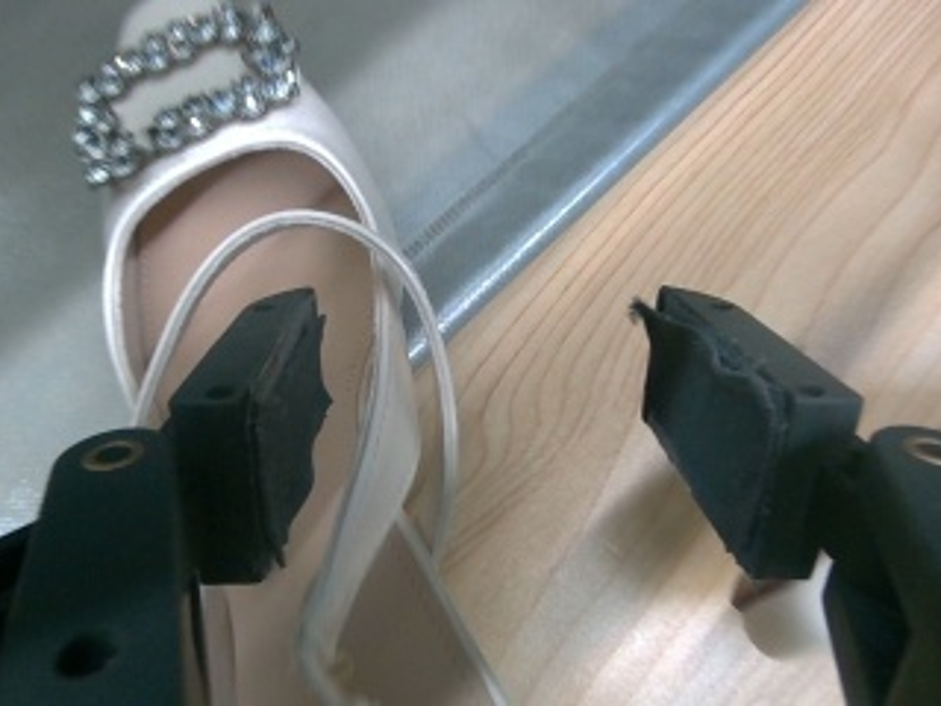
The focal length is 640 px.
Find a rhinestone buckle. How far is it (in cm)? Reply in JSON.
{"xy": [104, 89], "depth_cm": 20.2}
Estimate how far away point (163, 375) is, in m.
0.181
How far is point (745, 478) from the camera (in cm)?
8.4
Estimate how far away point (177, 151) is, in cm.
19.4
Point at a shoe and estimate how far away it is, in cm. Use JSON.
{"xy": [248, 213], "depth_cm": 19.2}
